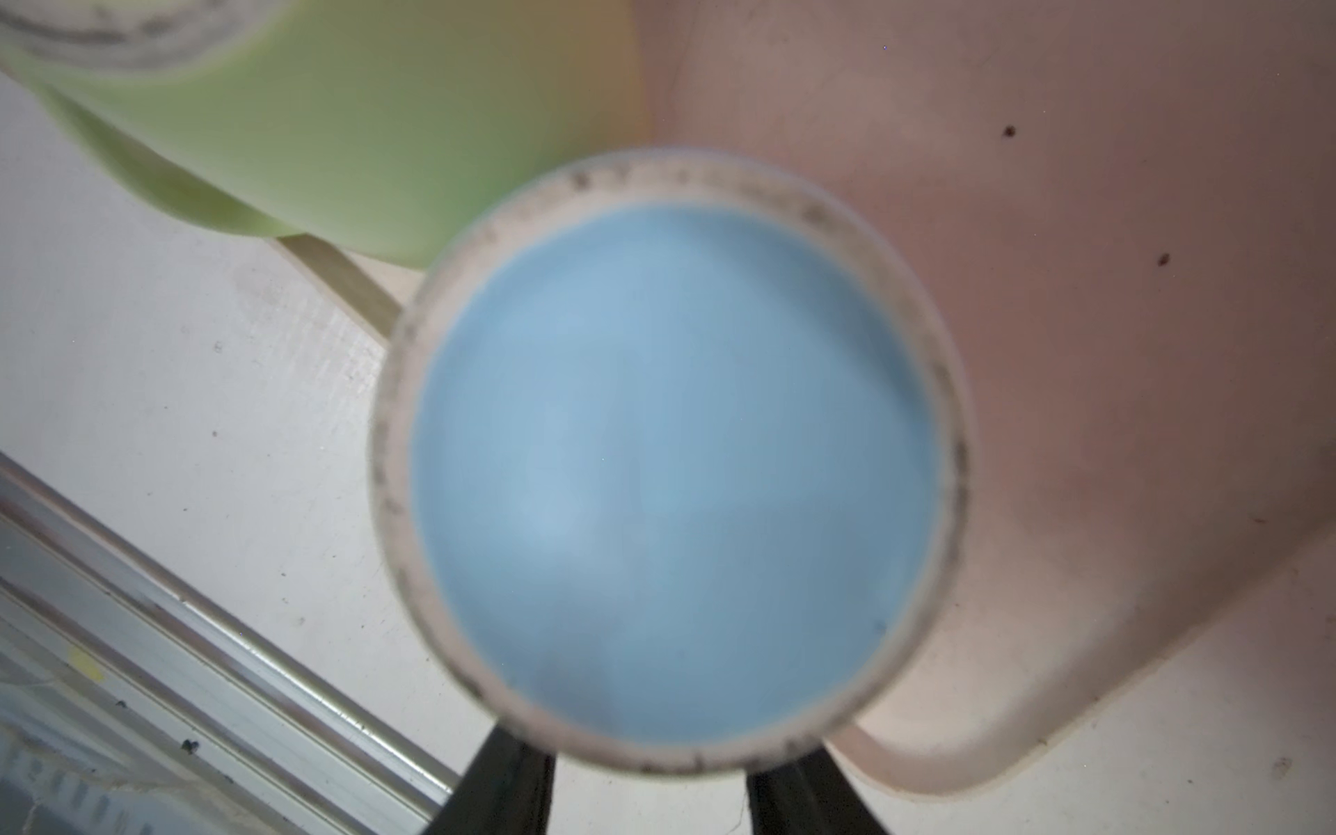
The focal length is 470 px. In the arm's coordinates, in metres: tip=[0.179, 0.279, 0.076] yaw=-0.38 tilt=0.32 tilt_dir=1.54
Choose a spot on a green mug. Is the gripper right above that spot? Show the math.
Green mug: at (340, 120)
Where the gripper would land: (657, 544)
Error right in the image: about -0.029 m
Error up in the image: about 0.086 m
Image right, in the arm's axes = (cos(yaw), sin(yaw)) = (cos(-0.38), sin(-0.38)) = (0.929, -0.371)
Image up, in the arm's axes = (-sin(yaw), cos(yaw)) = (0.371, 0.929)
Move = error right * image right + error up * image up = -0.029 * (0.929, -0.371) + 0.086 * (0.371, 0.929) = (0.005, 0.091) m
New position = tip + move = (0.179, 0.279) + (0.005, 0.091) = (0.184, 0.370) m
Length of the move = sqrt(0.005^2 + 0.091^2) = 0.091 m
Lined up (within 0.02 m)? 0.091 >= 0.02, so no
